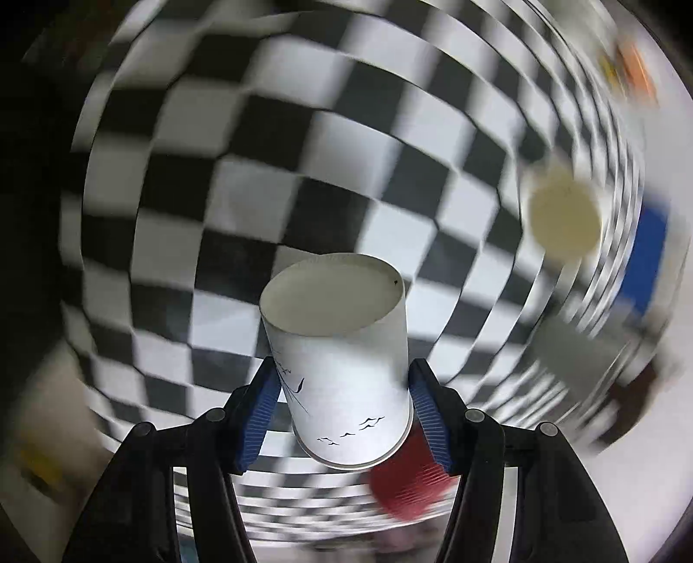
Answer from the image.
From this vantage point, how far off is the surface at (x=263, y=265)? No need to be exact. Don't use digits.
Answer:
one hundred forty-six millimetres
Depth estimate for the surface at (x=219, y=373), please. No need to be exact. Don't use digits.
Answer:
one hundred sixty-three millimetres
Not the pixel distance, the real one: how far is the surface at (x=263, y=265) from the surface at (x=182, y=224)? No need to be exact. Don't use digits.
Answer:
fifty-four millimetres
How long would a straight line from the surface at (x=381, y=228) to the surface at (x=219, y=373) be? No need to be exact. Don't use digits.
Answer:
one hundred forty-three millimetres
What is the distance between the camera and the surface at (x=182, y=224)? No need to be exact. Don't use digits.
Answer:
one hundred twenty-four millimetres
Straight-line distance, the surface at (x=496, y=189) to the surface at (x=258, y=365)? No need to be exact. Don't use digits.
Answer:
two hundred twelve millimetres
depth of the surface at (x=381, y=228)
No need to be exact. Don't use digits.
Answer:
one hundred fifty-five millimetres
